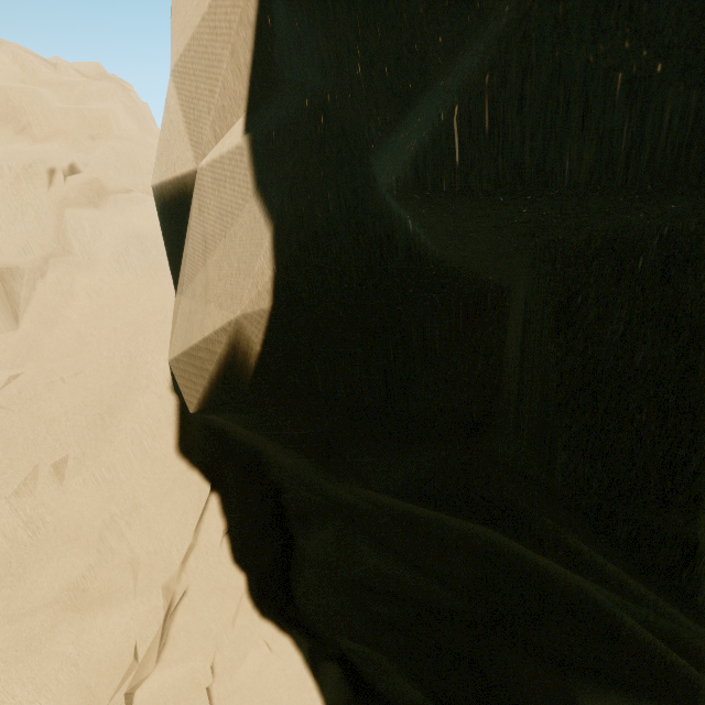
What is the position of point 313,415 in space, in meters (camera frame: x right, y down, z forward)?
(-0.34, 0.55, 3.06)

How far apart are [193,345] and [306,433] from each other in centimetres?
135

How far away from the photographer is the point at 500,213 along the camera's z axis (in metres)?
1.06

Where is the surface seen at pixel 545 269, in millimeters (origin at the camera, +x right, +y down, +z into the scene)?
(637, -274, 1162)

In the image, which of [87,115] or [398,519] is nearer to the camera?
[398,519]

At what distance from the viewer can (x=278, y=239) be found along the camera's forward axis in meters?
1.95

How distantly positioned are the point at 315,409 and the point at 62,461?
4241 millimetres

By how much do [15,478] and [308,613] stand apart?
4.97m

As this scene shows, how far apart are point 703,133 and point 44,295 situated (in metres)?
7.27

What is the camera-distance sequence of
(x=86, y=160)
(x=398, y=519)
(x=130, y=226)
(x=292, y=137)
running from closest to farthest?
1. (x=292, y=137)
2. (x=398, y=519)
3. (x=130, y=226)
4. (x=86, y=160)

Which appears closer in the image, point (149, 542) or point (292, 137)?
point (292, 137)

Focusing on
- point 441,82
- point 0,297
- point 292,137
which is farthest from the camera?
point 0,297

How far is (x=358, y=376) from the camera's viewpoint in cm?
238

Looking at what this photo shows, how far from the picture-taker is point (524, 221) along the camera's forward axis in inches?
42.1

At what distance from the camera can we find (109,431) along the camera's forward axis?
17.0 ft

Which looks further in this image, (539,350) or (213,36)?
(213,36)

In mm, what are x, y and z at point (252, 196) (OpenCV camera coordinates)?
(-591, -924, 2090)

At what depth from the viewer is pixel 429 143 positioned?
3.26 ft

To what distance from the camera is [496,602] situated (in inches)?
134

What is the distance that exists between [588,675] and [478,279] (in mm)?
3277

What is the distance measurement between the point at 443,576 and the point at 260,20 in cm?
482

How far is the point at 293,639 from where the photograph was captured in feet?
23.9

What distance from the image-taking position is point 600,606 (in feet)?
8.61
